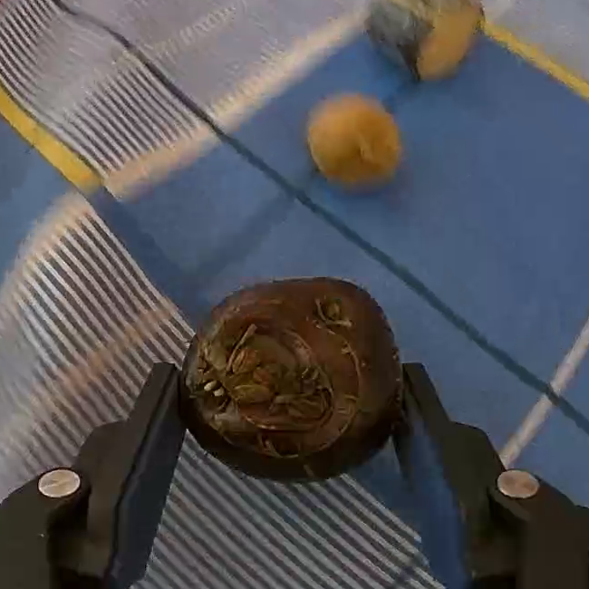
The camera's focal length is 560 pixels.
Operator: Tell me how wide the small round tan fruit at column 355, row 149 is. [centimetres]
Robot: 2.7 cm or so.
